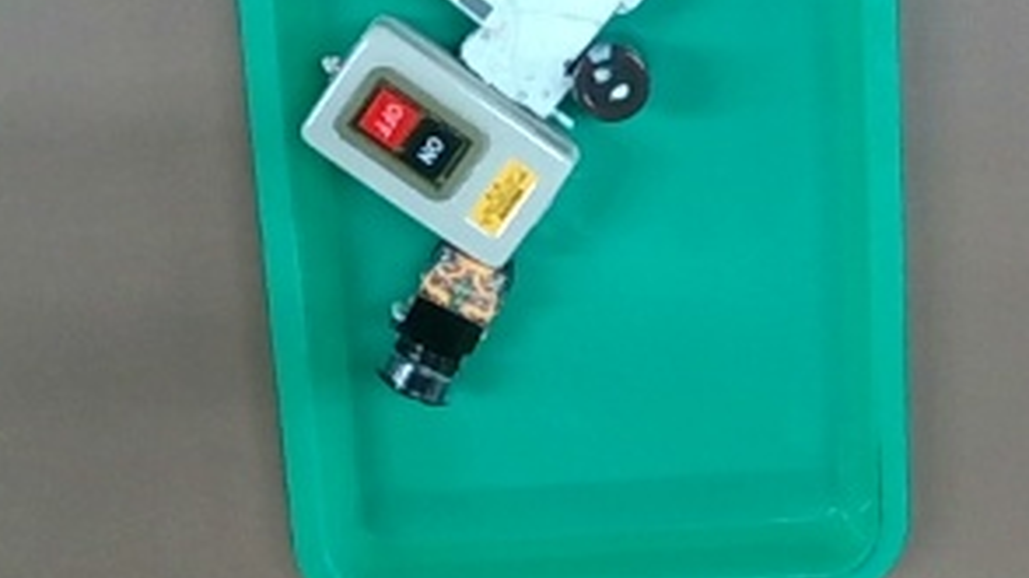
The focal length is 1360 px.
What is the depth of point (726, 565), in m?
0.591
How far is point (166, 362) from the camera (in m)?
0.601
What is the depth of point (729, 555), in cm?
59.5
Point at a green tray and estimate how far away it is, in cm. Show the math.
Location: (670, 432)
Edge pixels: (264, 239), (901, 206)
Apparent size = sqrt((901 - 264)**2 + (239 - 206)**2) = 638 px
Physical size ~ 26.1 cm
Distance from the camera = focal length * physical size / apparent size = 1360 * 26.1 / 638 = 55.6 cm
